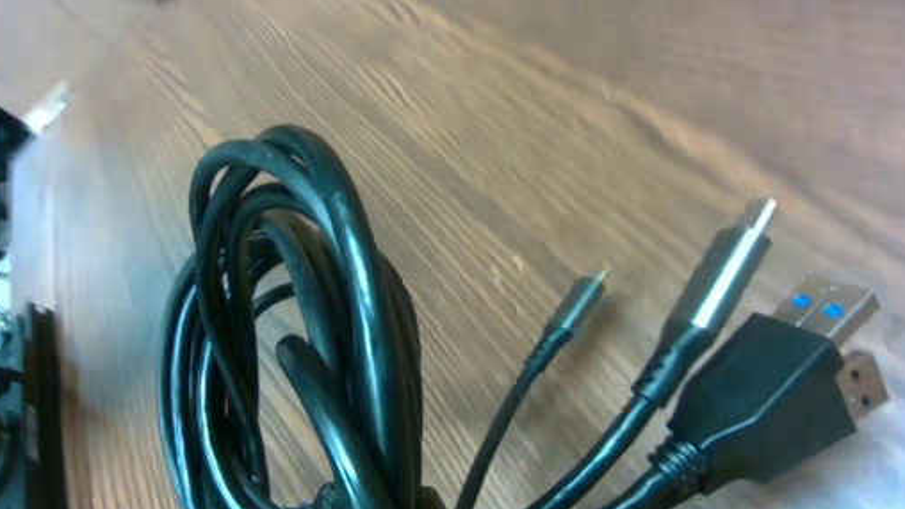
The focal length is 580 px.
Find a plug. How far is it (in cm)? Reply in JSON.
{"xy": [777, 397], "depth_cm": 11.9}
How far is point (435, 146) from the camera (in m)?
0.30
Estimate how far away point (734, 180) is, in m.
0.20
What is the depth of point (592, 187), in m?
0.24
